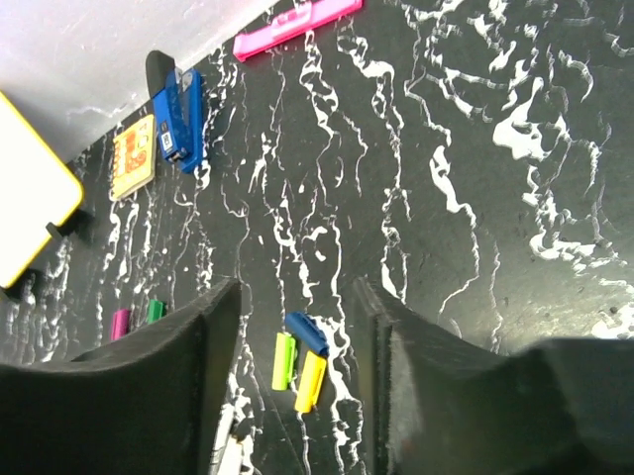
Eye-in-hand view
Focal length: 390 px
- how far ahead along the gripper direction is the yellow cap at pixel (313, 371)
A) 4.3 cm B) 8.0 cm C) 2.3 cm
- C
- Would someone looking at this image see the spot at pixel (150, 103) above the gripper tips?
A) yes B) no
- A
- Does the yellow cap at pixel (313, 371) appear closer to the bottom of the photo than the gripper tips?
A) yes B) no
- A
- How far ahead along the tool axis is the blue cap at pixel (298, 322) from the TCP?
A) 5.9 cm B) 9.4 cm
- A
